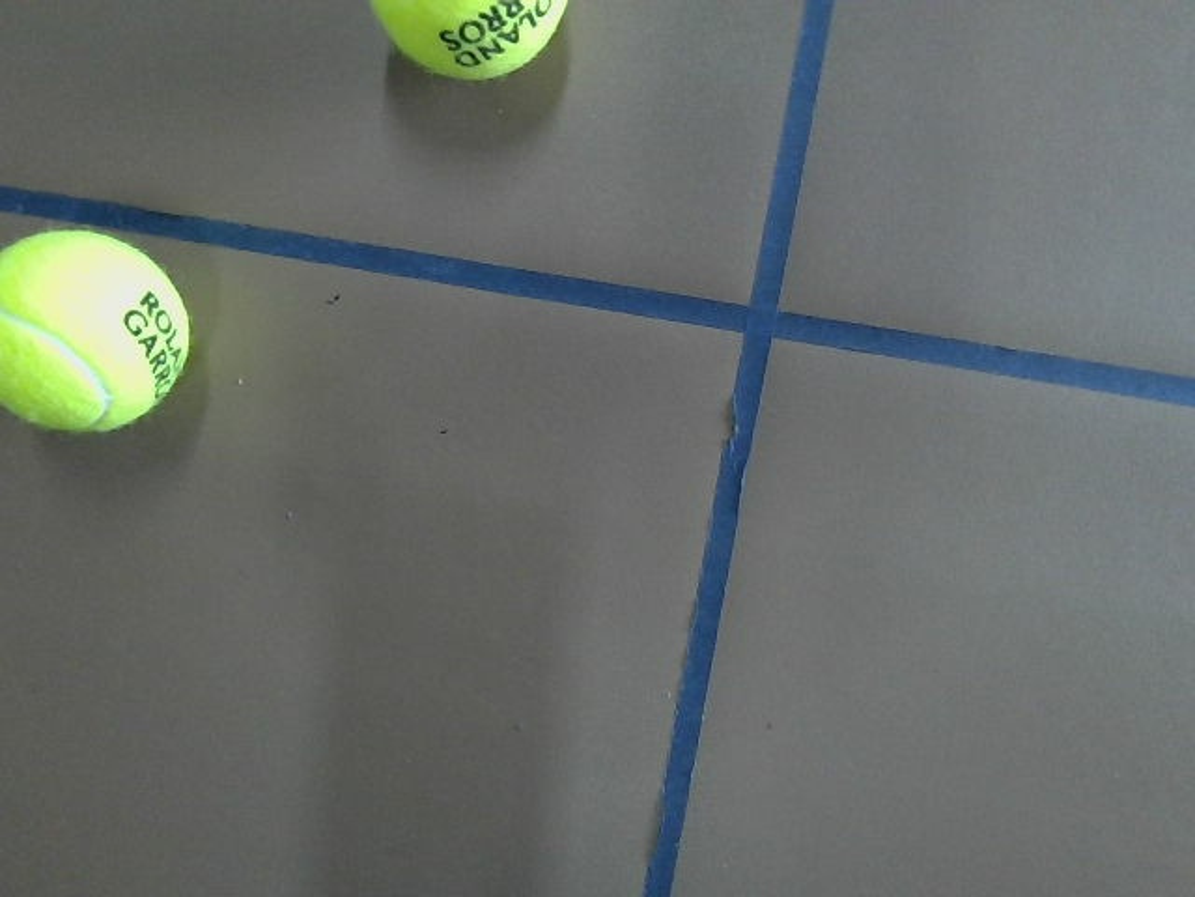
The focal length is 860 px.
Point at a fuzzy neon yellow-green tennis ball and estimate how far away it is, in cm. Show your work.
Location: (94, 318)
Edges: (94, 234), (94, 430)
Apparent size = 430 − 234 = 196 px
Real size ≈ 6.5 cm
Distance = focal length × real size / apparent size = 860 × 6.5 / 196 = 28.5 cm
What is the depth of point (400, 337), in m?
0.326
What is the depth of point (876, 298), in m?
0.315
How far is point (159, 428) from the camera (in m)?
0.333
